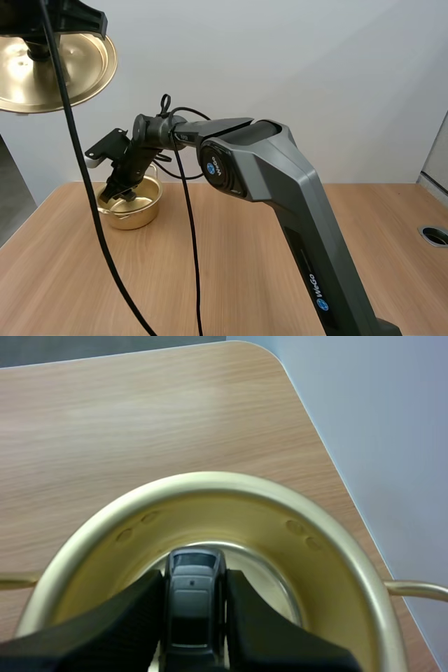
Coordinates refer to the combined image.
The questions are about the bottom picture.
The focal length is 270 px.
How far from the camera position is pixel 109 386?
24.2 cm

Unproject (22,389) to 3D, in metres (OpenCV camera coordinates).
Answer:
(-0.174, -0.100, 0.230)

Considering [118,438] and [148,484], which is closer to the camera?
[148,484]

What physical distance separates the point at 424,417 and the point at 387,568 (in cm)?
11.4

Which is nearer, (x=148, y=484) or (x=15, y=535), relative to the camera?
(x=148, y=484)

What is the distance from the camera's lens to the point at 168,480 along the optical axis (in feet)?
0.441

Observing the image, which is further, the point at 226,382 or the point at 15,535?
the point at 226,382

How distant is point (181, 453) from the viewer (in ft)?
0.736

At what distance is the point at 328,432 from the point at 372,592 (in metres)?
0.155

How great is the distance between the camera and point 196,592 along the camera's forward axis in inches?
4.05

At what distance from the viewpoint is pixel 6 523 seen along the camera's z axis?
0.617 feet

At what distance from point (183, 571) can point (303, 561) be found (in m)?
0.082

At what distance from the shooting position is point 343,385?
0.663 ft

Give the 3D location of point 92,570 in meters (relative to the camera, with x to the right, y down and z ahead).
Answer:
(-0.063, 0.030, 0.126)

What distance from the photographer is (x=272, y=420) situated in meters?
0.248

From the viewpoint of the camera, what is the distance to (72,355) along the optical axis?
3.693ft

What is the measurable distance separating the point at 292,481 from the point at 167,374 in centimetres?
15.5
